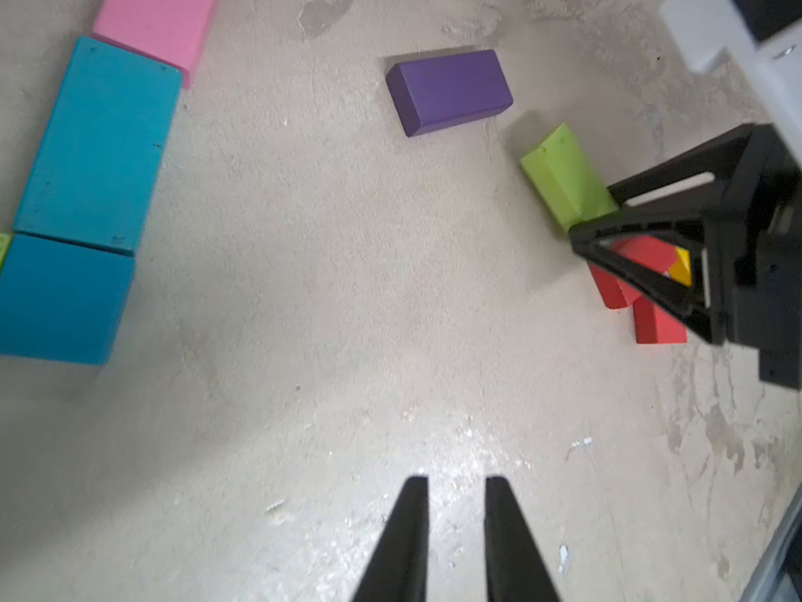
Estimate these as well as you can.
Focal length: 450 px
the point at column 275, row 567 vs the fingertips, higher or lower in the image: lower
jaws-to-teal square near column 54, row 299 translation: left by 11.4 centimetres, then up by 1.9 centimetres, then forward by 4.3 centimetres
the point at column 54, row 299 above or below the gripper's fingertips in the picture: above
